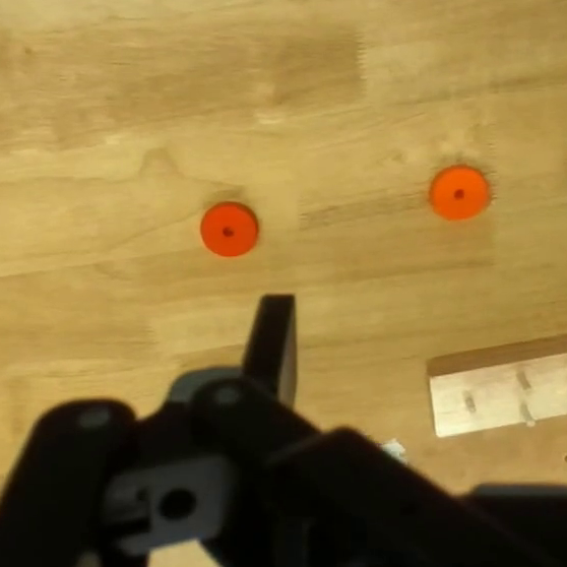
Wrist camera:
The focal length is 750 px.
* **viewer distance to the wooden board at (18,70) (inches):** 17.9
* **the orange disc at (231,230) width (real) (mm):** 37
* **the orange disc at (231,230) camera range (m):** 0.494
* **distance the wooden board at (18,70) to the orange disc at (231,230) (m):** 0.161
